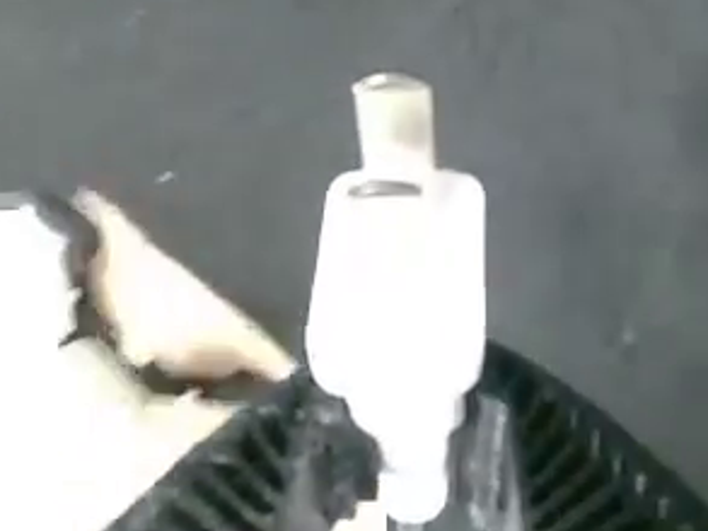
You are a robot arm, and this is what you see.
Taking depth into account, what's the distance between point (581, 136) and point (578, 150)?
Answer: 0.2 cm
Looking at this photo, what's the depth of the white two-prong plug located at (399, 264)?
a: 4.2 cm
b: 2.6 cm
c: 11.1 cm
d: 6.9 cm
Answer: c
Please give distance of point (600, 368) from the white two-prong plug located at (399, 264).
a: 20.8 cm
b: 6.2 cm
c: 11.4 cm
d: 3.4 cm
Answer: b
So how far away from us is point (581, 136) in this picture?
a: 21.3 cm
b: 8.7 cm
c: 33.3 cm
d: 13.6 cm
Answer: d
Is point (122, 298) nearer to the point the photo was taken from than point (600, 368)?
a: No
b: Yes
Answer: a
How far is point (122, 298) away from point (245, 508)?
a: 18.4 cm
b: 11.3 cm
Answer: b
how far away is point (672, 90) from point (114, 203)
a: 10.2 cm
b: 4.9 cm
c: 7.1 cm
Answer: a
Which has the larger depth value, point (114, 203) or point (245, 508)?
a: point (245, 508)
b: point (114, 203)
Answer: b
